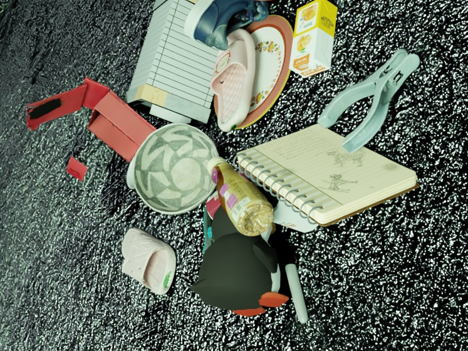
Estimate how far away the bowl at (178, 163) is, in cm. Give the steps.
Edges: (126, 183), (214, 183)
Physical size parallel to the image plane ≈ 17.2 cm
Size in the image = 214 − 126 = 88 px
Focal length ≈ 570 px
Distance = focal length × physical size ÷ size in the image = 570 × 17.2 ÷ 88 = 111.4 cm
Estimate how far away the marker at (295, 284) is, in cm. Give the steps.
Edges: (285, 244), (305, 323)
Physical size parallel to the image plane ≈ 12.4 cm
Size in the image = √((305 − 285)² + (323 − 244)²) = 81 px
Distance = focal length × physical size ÷ size in the image = 570 × 12.4 ÷ 81 = 87.3 cm
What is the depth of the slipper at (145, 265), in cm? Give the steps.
Edges: (121, 247), (174, 275)
Physical size parallel to the image plane ≈ 12.7 cm
Size in the image = √((174 − 121)² + (275 − 247)²) = 60 px
Distance = focal length × physical size ÷ size in the image = 570 × 12.7 ÷ 60 = 120.7 cm
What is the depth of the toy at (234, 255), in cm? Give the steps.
Edges: (220, 207), (220, 308)
Physical size parallel to the image plane ≈ 15.8 cm
Size in the image = 308 − 207 = 101 px
Distance = focal length × physical size ÷ size in the image = 570 × 15.8 ÷ 101 = 89.2 cm
